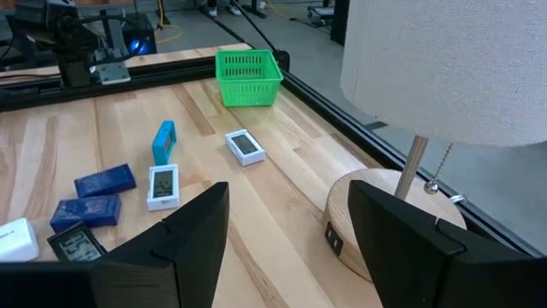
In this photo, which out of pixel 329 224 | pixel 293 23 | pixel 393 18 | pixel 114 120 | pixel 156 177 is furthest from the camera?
pixel 293 23

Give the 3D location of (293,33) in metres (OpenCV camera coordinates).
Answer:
(0.236, -1.458, 3.657)

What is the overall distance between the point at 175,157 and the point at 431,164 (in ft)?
5.888

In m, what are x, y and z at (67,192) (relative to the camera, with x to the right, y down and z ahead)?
(-0.251, 0.047, 0.364)

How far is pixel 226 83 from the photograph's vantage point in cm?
51.7

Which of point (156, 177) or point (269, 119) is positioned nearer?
point (156, 177)

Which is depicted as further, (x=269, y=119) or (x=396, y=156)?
(x=269, y=119)

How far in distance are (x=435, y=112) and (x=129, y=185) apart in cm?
33.4

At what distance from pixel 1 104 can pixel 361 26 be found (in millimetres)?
585

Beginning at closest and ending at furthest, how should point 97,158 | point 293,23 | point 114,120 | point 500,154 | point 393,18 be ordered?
point 393,18 → point 97,158 → point 114,120 → point 500,154 → point 293,23

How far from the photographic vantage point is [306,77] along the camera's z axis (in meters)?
2.656

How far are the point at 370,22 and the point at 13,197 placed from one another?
424 mm

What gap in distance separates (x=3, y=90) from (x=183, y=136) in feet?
1.074

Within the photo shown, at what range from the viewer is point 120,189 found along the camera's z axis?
36.5cm

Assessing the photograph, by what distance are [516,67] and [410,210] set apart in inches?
5.04

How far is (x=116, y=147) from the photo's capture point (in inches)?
17.29

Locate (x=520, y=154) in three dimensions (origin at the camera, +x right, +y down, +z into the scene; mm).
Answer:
(1589, 5, 1982)

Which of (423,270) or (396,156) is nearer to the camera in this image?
(423,270)

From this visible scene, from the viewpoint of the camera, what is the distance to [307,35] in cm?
364.9

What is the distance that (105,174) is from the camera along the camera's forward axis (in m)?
0.366

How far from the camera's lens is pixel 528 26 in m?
0.144

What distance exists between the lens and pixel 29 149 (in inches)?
16.69

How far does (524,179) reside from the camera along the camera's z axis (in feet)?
5.897
